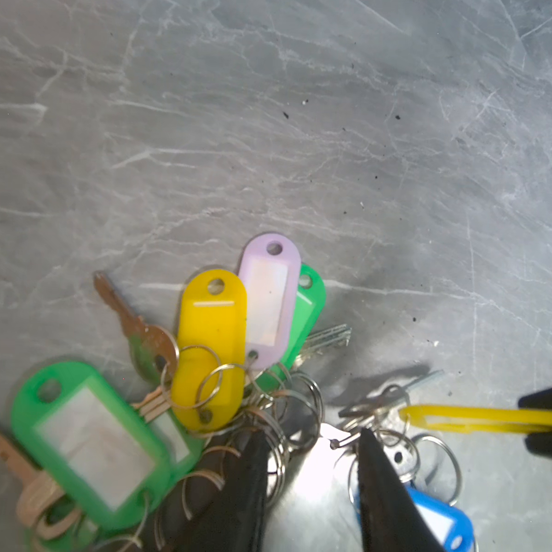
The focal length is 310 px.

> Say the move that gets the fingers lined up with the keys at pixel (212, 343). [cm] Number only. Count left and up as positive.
+3.2, +2.1
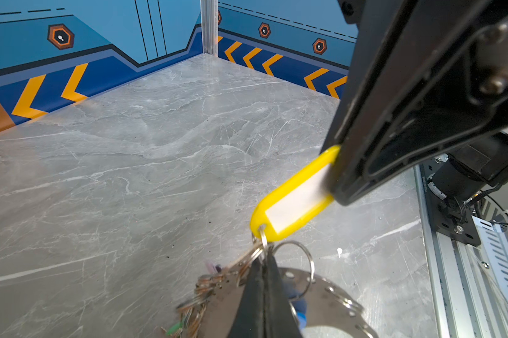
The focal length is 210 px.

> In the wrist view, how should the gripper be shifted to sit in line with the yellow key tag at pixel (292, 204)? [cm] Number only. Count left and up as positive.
-1.1, +3.6
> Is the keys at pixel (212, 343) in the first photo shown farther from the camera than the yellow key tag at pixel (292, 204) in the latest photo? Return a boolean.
True
